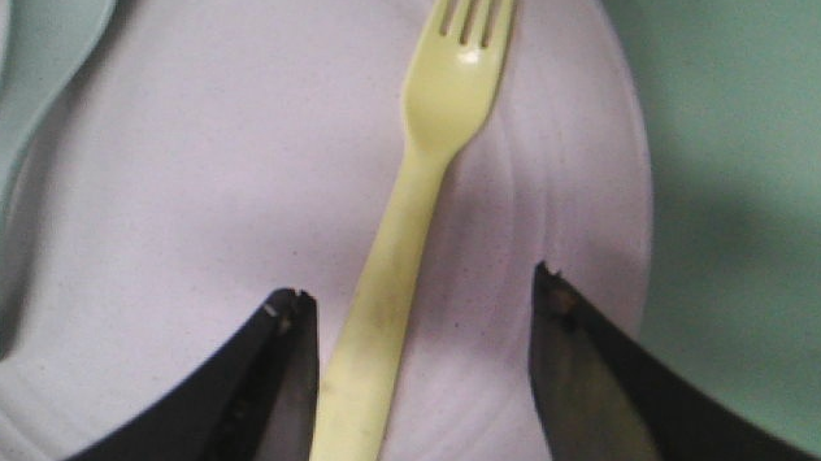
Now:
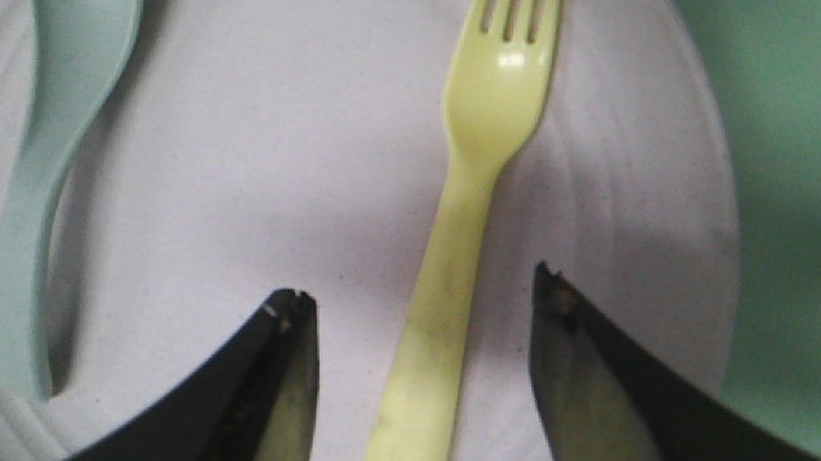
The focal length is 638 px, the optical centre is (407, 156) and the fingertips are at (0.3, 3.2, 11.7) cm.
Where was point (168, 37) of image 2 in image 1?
[141, 17]
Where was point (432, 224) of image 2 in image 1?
[385, 206]
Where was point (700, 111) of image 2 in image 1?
[627, 115]
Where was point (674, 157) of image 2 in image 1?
[602, 155]
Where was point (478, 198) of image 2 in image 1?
[429, 184]
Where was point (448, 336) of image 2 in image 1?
[393, 312]
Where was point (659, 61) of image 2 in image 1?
[594, 70]
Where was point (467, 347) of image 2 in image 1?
[409, 322]
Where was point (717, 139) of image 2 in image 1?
[640, 141]
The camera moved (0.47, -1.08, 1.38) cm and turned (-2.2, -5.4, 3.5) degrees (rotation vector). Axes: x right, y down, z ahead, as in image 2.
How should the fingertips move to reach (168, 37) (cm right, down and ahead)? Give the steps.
In image 1: (141, 17)
Lens distortion: small
Corrected for the turn = (141, 17) rotated by (2.2, 5.4, -3.5) degrees = (199, 11)
Parallax in x = 199 - 168 = 31 px
Pixels from centre = 199 - 407 = -208 px
Depth = (focal length × move right - pixels from centre × move ahead) / parallax = (638 × 0.47 - (-208) × 1.38) / 31 = (299.86 - (-287.04)) / 31 = 586.9 / 31 = 18.9 cm
Right of the camera = (x - centre x) × depth / focal length = (168 - 407) × 18.9 / 638 = -7.1 cm
Down from the camera = (y - centre y) × depth / focal length = (37 - 156) × 18.9 / 638 = -3.5 cm
Offset = (right, down, depth) - fingertips = (-7.1, -3.5, 18.9) - (0.3, 3.2, 11.7) = (-7.4, -6.7, 7.2) cm
Would the fingertips close on that exact spot? no
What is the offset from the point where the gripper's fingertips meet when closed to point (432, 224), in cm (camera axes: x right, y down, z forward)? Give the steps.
In image 1: (385, 206)
Lens distortion: small
Corrected for the turn = (385, 206) rotated by (2.2, 5.4, -3.5) degrees = (447, 181)
Parallax in y = 181 - 224 = -43 px
Pixels from centre = 181 - 156 = 25 px
Depth = (focal length × move down - pixels from centre × move ahead) / parallax = (638 × (-1.08) - 25 × 1.38) / (-43) = (-689.04 - 34.5) / (-43) = -723.54 / (-43) = 16.8 cm
Right of the camera = (x - centre x) × depth / focal length = (432 - 407) × 16.8 / 638 = 0.7 cm
Down from the camera = (y - centre y) × depth / focal length = (224 - 156) × 16.8 / 638 = 1.8 cm
Offset = (right, down, depth) - fingertips = (0.7, 1.8, 16.8) - (0.3, 3.2, 11.7) = (0.4, -1.4, 5.1) cm
Would the fingertips close on that exact spot? no
